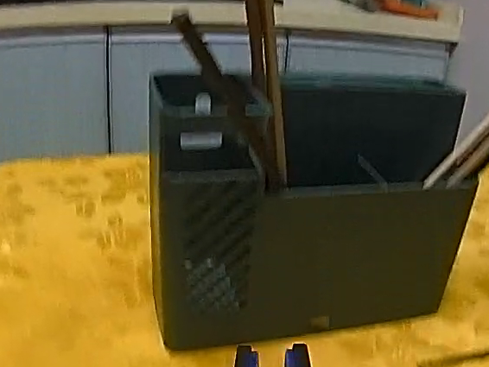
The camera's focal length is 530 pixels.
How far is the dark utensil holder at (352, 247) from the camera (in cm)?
35.4
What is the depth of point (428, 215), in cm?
33.7
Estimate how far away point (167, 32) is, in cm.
99.2
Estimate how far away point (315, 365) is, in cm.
34.4
